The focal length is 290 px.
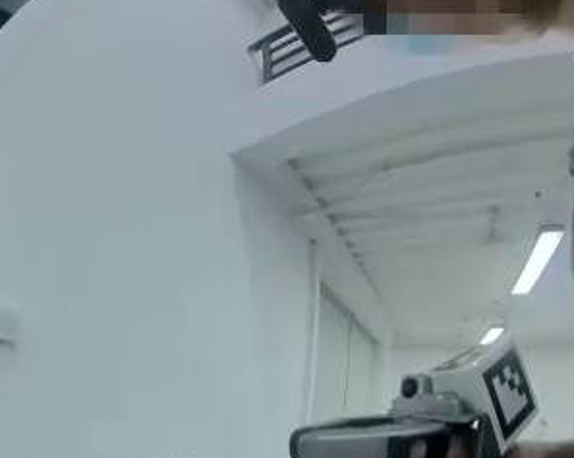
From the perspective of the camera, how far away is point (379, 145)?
1.998m

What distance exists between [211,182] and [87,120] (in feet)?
2.143

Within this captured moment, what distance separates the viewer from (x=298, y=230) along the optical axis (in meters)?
2.367

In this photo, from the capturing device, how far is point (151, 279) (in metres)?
0.941

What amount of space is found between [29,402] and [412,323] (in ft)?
18.802

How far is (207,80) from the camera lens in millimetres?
1679

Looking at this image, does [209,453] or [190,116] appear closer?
[209,453]

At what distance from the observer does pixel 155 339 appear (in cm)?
88.1

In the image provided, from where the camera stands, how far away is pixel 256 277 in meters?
1.610

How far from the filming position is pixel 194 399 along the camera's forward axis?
973 mm

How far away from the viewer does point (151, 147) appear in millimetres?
1118

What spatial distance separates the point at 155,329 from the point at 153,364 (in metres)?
0.126

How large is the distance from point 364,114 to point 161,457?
170.9cm

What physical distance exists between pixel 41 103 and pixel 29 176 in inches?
10.95

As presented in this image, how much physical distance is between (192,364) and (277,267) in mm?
959

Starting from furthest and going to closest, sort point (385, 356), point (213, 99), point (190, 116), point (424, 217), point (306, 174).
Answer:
point (385, 356) → point (424, 217) → point (306, 174) → point (213, 99) → point (190, 116)

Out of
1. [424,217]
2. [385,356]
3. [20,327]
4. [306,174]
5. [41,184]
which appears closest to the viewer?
[20,327]

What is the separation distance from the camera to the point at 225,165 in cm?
158.8

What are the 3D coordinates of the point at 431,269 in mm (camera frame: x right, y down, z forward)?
(1643, 375, 3425)

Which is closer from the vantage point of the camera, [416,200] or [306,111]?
[306,111]

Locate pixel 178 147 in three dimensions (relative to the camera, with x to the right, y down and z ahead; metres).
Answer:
(-0.449, -0.378, 1.272)

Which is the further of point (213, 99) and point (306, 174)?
point (306, 174)

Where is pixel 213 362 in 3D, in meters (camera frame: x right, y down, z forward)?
(-0.288, 0.561, 1.130)
